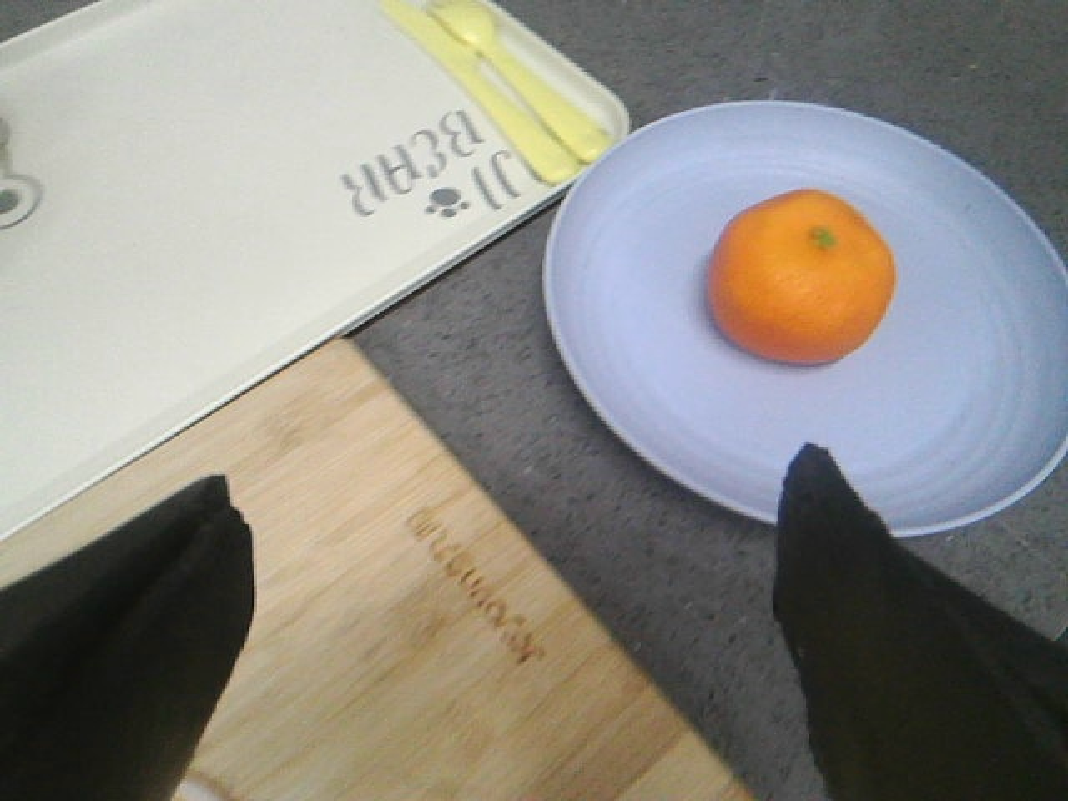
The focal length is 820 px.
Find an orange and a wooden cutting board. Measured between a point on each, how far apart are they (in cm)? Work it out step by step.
Orange: pixel (803, 276), depth: about 31.5 cm
Wooden cutting board: pixel (421, 663), depth: about 28.1 cm
Gap in the image plane: about 19.7 cm
Depth gap = 31.5 - 28.1 = 3.4 cm
Total distance = sqrt(gap in the image plane^2 + depth gap^2) = sqrt(19.7^2 + 3.4^2) = 20.0 cm
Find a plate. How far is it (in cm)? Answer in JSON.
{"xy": [943, 418], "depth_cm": 34.2}
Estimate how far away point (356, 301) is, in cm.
36.8
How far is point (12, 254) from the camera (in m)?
0.386
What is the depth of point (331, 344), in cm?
34.7
